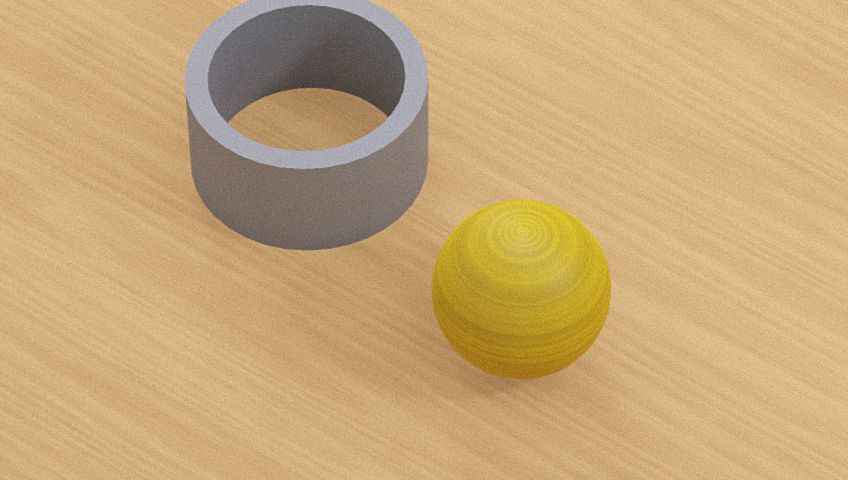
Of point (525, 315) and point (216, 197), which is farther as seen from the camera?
point (216, 197)

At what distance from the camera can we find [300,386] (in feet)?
4.494

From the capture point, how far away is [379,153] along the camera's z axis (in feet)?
4.538

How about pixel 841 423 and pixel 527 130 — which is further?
pixel 527 130

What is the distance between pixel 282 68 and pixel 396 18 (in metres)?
0.057

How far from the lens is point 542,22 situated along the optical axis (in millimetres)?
1490

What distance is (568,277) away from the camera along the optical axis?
1.328 m

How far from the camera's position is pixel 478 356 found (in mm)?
1341

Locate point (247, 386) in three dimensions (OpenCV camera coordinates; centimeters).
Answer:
(-6.6, 5.5, 137.0)

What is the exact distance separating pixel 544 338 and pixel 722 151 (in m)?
0.154

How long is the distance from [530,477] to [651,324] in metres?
0.086

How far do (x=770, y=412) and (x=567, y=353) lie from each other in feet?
0.271

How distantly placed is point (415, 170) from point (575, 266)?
10.9 cm

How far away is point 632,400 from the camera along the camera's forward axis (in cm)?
136.5

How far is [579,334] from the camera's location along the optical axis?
1.336m

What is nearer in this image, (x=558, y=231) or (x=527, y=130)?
(x=558, y=231)

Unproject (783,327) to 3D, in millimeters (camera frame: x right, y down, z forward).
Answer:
(136, 33, 1388)

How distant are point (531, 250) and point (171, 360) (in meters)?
0.149

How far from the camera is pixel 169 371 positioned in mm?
1374

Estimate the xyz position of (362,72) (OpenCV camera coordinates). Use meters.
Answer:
(-0.024, -0.066, 1.450)

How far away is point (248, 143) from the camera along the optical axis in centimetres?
138.4
